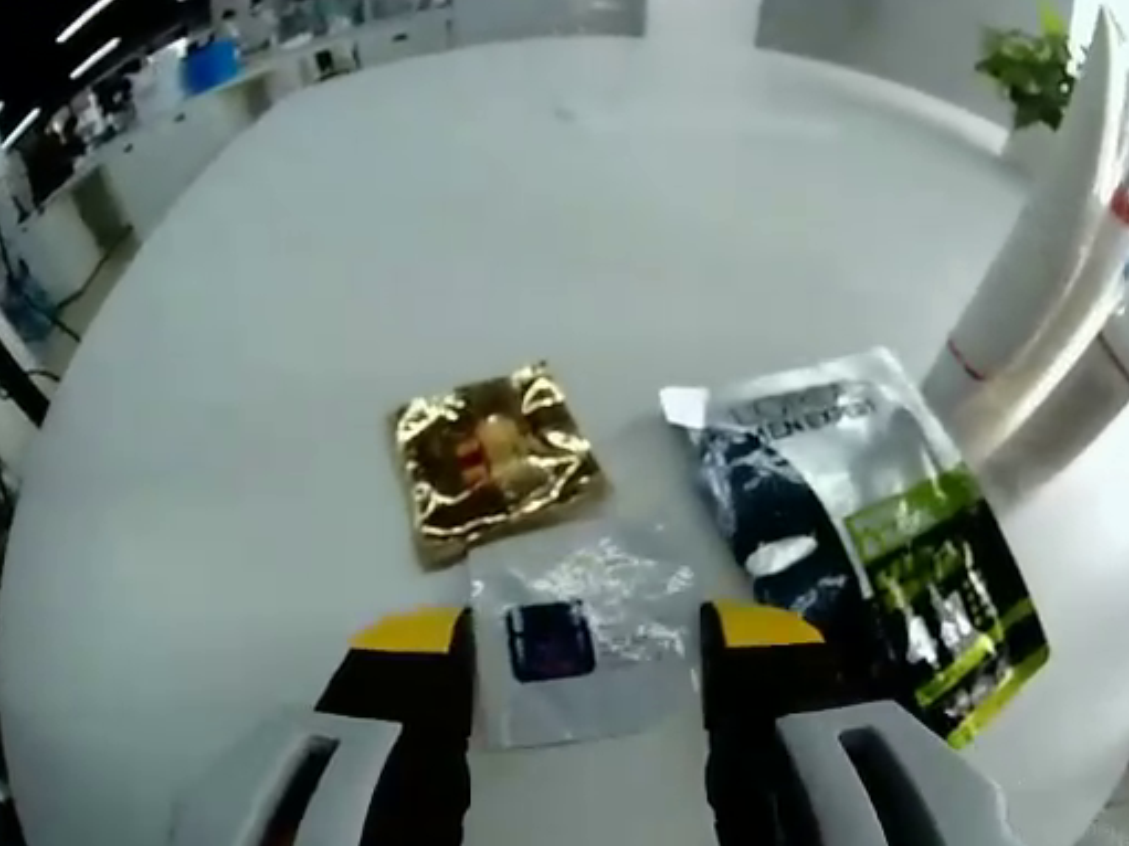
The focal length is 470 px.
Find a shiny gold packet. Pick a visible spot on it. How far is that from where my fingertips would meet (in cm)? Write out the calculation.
Where the fingertips would meet: pixel (560, 589), depth ≈ 12.4 cm
Shiny gold packet: pixel (496, 456), depth ≈ 15.5 cm
Ahead = object depth − fingertip depth = 15.5 − 12.4 = 3.1 cm
Right of the fingertips ≈ -2.2 cm
Down from the fingertips ≈ -3.5 cm
Total distance = √(ahead² + right² + down²) = √(3.1² + (-2.2)² + (-3.5)²) = 5.2 cm
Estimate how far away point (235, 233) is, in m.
0.275
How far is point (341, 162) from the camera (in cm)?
33.2
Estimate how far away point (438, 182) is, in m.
0.284
